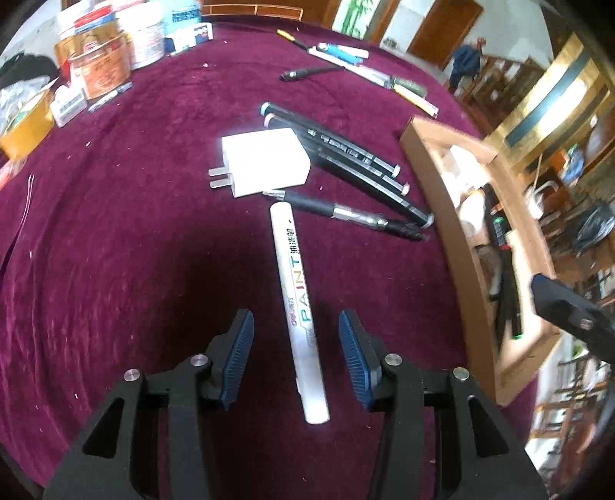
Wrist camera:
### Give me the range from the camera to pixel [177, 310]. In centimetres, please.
13.2 cm

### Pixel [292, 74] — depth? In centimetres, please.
24.6 cm

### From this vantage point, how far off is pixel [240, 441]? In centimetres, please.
10.9 cm

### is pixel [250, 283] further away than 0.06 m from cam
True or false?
true

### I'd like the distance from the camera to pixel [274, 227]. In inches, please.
6.1 in

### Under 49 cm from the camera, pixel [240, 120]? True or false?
true

